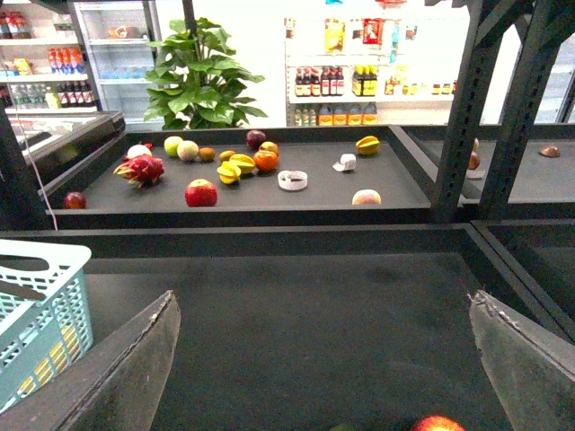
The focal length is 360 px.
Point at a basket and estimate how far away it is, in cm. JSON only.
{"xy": [45, 334], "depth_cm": 49.4}
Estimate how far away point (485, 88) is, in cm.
73.3
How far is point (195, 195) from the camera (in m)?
1.056
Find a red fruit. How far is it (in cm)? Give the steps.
Position in the image: (145, 168)
Endpoints: (131, 183), (149, 155)
Span in the image = √((149 - 131)² + (183 - 155)²) = 33 px
True span ≈ 11.2 cm
Distance = focal length × true span / span in the image = 360 × 11.2 / 33 = 122.2 cm
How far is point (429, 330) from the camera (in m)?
0.661
